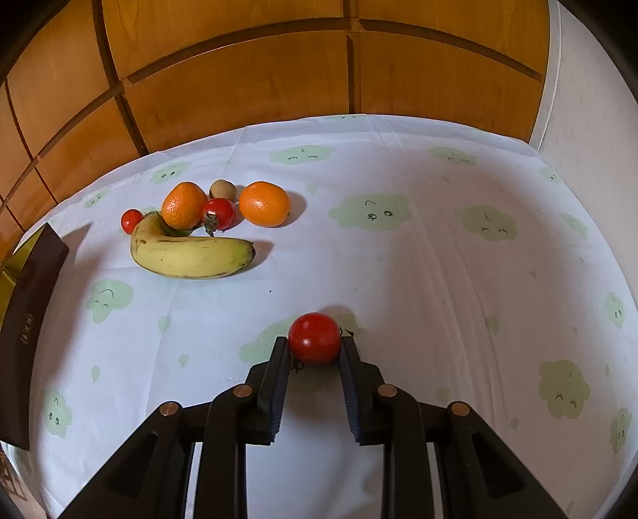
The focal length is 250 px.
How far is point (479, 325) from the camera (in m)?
0.12
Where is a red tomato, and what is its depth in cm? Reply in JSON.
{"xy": [315, 334], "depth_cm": 11.1}
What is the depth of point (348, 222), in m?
0.18
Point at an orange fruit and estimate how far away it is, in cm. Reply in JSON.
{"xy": [264, 204], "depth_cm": 16.7}
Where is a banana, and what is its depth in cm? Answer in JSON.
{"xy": [182, 256], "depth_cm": 14.2}
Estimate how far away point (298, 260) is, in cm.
16.3
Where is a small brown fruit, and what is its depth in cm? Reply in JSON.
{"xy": [222, 188], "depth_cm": 19.4}
